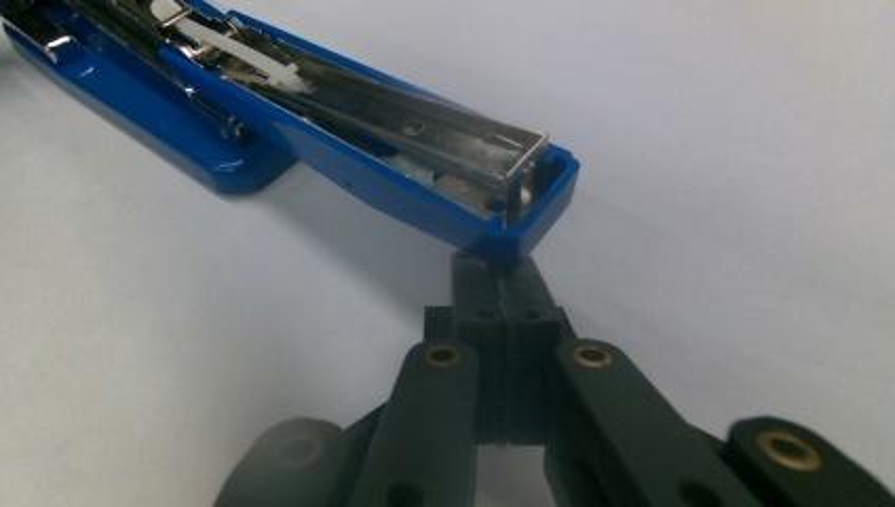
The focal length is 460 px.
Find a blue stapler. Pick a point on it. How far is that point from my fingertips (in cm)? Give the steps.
Where the fingertips would meet: pixel (483, 279), depth ≈ 11.2 cm
Blue stapler: pixel (243, 100), depth ≈ 11.3 cm
Forward = object depth - fingertip depth = 11.3 - 11.2 = 0.1 cm
Right of the fingertips ≈ -5.9 cm
Down from the fingertips ≈ -4.4 cm
Distance = √(forward² + right² + down²) = √(0.1² + (-5.9)² + (-4.4)²) = 7.4 cm
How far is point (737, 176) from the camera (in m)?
0.142
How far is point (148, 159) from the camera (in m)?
0.144
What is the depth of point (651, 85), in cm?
16.4
